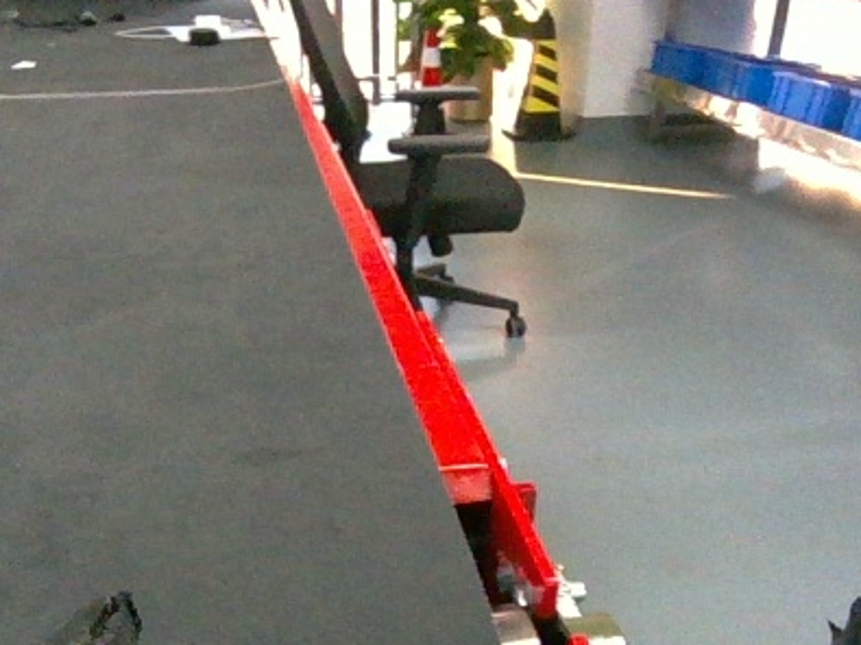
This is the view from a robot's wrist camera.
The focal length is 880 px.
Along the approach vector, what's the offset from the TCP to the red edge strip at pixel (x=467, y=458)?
Roughly 14.9 inches
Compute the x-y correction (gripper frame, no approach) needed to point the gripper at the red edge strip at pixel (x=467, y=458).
Right 1.0 inches, down 8.6 inches
